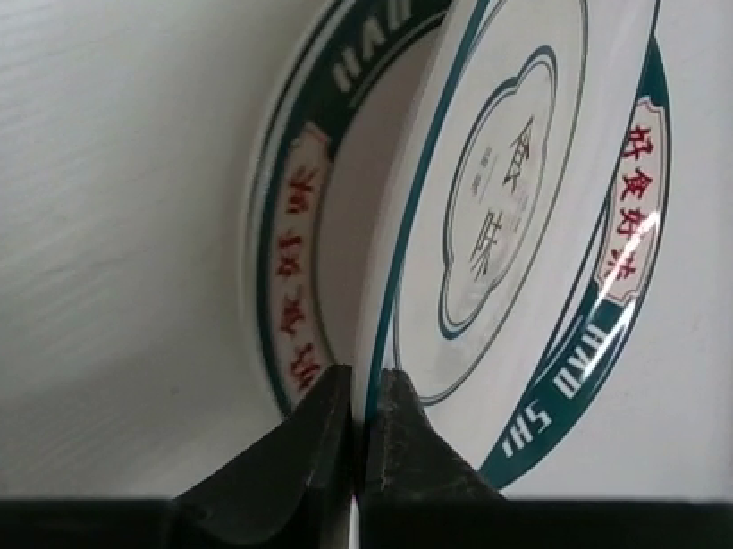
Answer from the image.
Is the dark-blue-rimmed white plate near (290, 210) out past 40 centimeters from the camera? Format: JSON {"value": false}
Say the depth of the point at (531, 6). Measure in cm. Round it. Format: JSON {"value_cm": 17}
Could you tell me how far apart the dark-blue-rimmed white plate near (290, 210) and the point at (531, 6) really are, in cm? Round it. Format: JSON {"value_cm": 7}
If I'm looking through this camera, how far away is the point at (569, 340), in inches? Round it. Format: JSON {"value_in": 10}
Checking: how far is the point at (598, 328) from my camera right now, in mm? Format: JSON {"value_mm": 268}
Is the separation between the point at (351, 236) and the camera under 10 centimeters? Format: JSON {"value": false}
